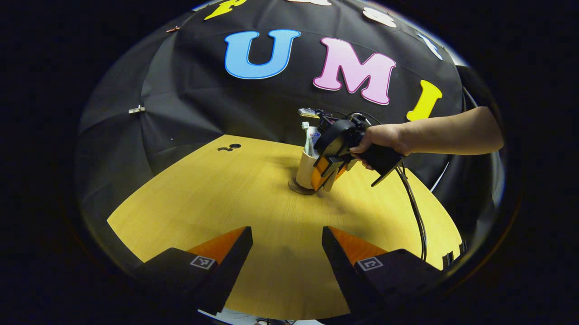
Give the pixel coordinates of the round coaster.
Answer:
[295,188]

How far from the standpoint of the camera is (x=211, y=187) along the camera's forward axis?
1.075ft

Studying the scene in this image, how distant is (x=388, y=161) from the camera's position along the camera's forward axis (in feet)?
0.663

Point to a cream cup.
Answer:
(306, 169)

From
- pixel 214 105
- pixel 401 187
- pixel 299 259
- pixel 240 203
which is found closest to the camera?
pixel 299 259

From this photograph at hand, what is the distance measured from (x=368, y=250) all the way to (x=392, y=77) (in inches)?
29.32

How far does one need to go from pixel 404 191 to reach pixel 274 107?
0.669 metres

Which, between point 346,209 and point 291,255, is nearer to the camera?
point 291,255

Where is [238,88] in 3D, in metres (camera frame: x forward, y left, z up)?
(0.513, 0.219, 0.383)

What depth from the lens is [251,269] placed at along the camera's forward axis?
0.163m

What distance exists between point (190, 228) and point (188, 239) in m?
0.028

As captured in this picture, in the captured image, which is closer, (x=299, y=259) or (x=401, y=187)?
(x=299, y=259)

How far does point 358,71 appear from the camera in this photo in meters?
0.425

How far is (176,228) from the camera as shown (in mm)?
191

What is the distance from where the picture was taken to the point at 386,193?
39.4 centimetres

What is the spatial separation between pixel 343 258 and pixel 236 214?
23.5cm

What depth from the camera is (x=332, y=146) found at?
0.844 feet

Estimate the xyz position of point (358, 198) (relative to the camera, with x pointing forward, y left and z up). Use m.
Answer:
(0.364, -0.196, -0.100)

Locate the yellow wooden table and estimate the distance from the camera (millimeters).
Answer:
(204, 199), 284 millimeters

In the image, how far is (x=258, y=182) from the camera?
1.257 ft
